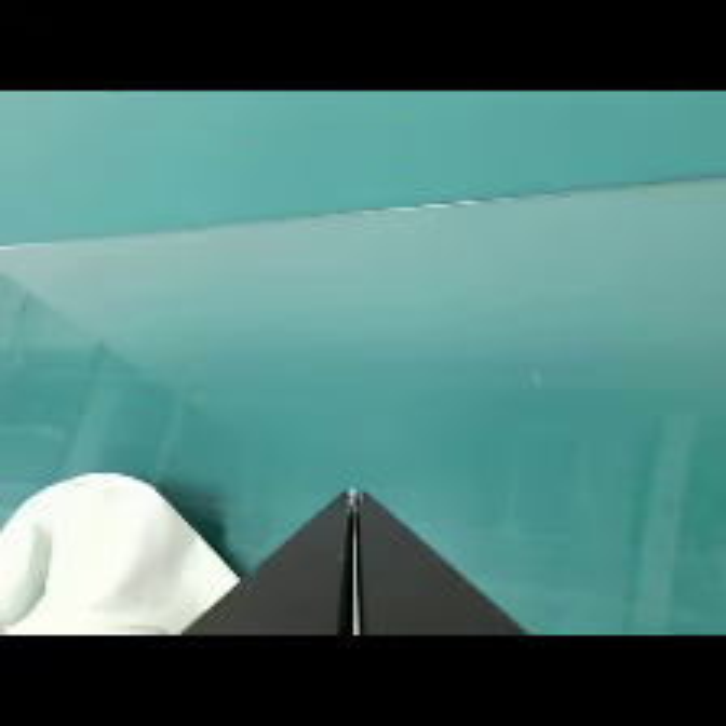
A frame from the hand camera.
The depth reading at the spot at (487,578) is 46.7 centimetres.
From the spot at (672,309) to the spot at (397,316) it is 19.1 centimetres.
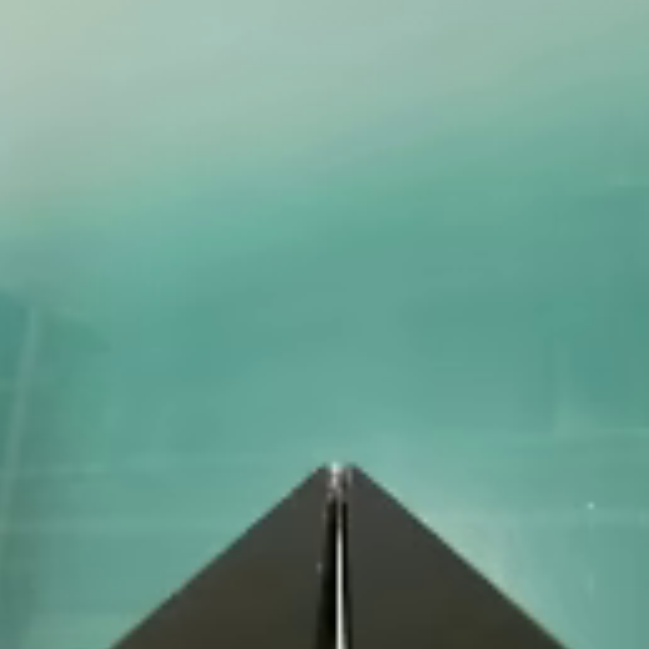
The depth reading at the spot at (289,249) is 50.5 centimetres.
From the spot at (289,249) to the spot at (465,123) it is 9.2 centimetres.
